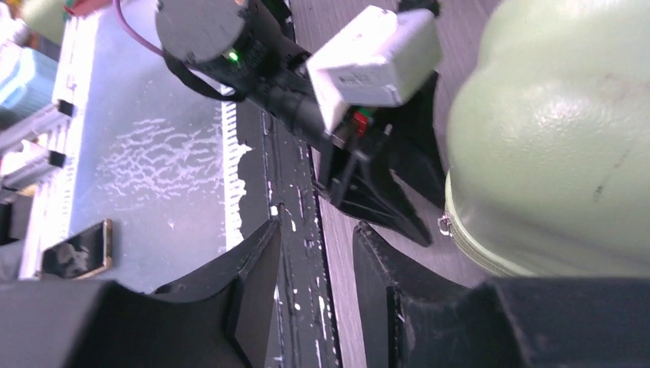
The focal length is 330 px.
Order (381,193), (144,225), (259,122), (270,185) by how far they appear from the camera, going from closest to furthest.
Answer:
(381,193) → (270,185) → (259,122) → (144,225)

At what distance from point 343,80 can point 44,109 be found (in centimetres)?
78.2

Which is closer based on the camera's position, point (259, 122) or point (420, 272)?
point (420, 272)

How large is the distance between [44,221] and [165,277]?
0.357 meters

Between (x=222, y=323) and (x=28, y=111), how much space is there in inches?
39.04

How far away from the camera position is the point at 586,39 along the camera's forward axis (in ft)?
0.250

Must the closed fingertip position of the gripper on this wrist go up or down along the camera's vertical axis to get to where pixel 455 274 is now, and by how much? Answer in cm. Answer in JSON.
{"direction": "down", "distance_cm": 6.0}

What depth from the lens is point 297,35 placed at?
46.6cm

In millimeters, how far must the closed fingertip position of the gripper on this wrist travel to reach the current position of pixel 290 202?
246

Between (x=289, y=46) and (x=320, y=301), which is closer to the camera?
(x=289, y=46)

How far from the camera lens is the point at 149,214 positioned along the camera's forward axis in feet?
1.606

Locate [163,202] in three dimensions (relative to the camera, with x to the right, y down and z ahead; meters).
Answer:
(-0.231, 0.020, 0.484)

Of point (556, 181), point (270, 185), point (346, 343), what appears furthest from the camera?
point (270, 185)

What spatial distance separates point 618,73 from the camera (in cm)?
7.2

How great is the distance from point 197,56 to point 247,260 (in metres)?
0.123

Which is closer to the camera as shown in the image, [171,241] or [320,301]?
[320,301]

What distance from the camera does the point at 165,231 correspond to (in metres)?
0.465

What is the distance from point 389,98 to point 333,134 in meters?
0.045

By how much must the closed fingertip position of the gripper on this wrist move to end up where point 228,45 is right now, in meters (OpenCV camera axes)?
(-0.044, -0.090, 0.017)

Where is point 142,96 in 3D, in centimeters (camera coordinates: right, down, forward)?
(-31.5, -16.3, 58.3)

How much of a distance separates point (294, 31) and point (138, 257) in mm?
395

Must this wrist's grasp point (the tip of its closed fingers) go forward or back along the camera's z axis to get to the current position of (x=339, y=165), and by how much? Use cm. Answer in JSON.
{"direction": "forward", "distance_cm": 7.6}

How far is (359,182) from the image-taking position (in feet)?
0.782

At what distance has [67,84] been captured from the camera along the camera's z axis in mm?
717

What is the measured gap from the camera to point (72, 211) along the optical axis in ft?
1.904

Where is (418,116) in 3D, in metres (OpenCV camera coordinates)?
(0.063, -0.047, 0.215)

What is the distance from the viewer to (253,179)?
0.424 metres
